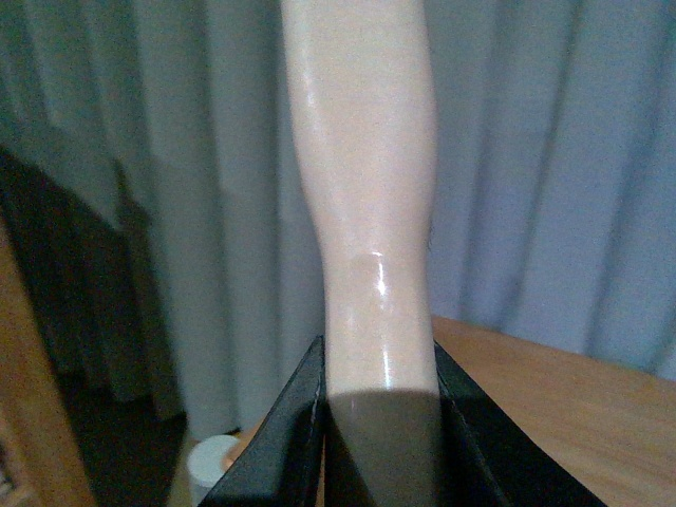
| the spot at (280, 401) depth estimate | 7.6 centimetres |
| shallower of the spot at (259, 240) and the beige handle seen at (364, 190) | The beige handle seen at (364, 190) |
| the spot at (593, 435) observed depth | 46.8 centimetres |
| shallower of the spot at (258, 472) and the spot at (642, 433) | The spot at (258, 472) |
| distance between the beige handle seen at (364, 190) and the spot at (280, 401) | 4.5 centimetres |
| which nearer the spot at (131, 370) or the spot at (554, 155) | The spot at (554, 155) |
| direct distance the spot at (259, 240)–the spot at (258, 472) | 65.9 centimetres |
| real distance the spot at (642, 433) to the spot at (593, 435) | 6.0 centimetres |
